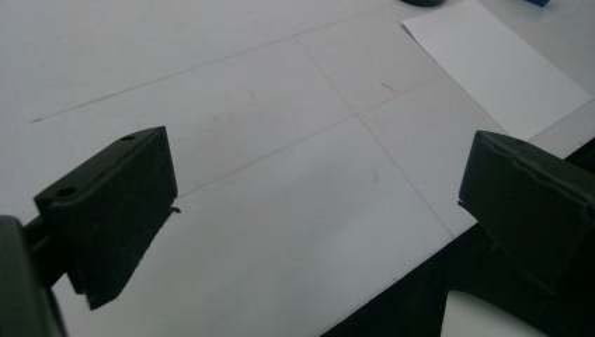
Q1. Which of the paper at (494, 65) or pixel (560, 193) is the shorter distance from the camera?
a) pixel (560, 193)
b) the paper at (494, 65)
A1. a

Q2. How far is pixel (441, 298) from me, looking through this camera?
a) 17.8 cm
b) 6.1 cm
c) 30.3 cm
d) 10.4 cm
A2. a

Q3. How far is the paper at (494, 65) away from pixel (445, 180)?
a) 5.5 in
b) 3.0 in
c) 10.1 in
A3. a

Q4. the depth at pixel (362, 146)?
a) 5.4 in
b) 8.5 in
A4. b

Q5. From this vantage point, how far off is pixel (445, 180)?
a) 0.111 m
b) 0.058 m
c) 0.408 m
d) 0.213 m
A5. d

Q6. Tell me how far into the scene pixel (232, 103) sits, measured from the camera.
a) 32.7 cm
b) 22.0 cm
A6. b

